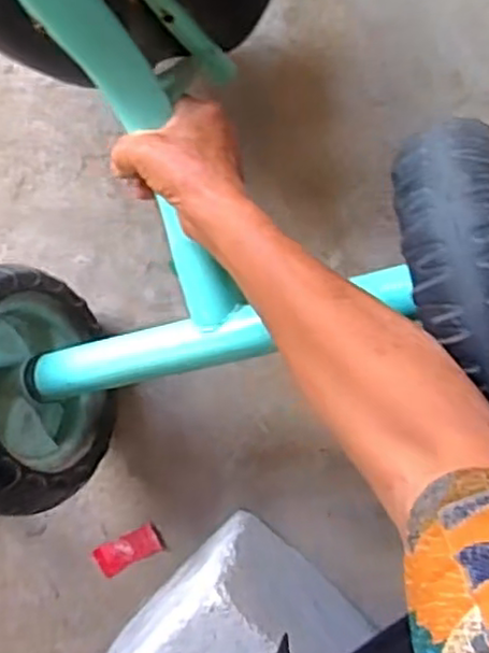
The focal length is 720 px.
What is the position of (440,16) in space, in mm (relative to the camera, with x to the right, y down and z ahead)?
(178, -281, 621)

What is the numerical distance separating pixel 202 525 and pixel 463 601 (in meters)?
0.464

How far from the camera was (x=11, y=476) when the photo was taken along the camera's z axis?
53.9 cm

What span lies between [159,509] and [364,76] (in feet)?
1.474

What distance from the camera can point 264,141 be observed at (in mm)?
644

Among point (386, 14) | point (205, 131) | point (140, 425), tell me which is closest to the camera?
point (205, 131)

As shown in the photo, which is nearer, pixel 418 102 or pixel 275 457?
pixel 418 102

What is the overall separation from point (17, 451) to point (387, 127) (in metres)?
0.414

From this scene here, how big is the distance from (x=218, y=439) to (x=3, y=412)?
204 mm

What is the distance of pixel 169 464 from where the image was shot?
0.691m

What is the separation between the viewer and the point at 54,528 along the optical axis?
71.8cm

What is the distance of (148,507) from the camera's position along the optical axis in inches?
27.90

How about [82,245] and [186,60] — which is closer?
[186,60]

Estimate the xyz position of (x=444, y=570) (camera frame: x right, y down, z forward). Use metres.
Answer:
(0.074, 0.089, 0.267)

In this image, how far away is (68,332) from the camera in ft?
2.111

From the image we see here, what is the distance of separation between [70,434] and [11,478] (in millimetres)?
97

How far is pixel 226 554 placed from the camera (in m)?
0.589

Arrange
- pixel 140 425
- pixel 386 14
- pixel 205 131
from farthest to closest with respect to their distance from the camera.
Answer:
pixel 140 425 → pixel 386 14 → pixel 205 131

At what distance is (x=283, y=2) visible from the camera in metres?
0.634

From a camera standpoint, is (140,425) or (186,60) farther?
(140,425)

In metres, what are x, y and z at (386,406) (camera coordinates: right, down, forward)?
(0.069, 0.038, 0.348)

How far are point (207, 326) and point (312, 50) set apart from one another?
29.3 centimetres

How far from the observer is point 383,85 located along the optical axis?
2.071ft
